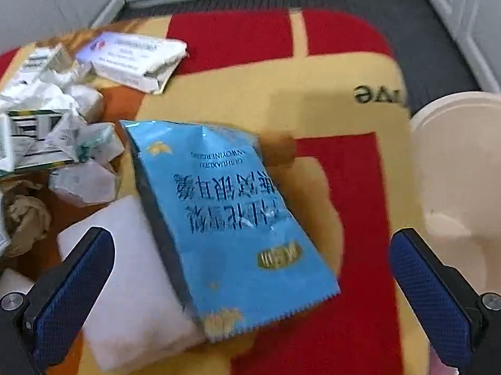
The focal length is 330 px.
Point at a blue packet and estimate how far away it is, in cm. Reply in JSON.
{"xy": [242, 266], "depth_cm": 13.9}
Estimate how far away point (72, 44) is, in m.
0.35
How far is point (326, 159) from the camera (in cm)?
20.2
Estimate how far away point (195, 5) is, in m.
1.38
